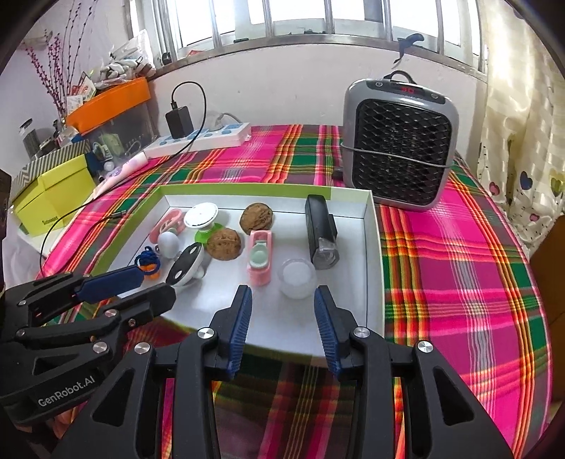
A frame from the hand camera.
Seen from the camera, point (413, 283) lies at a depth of 0.15 metres.
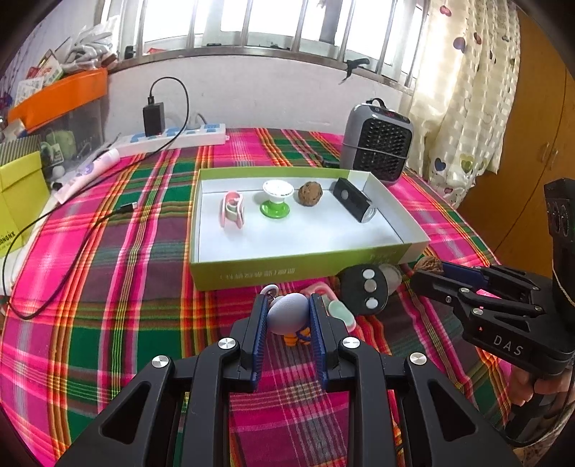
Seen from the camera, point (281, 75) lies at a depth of 0.46 metres.
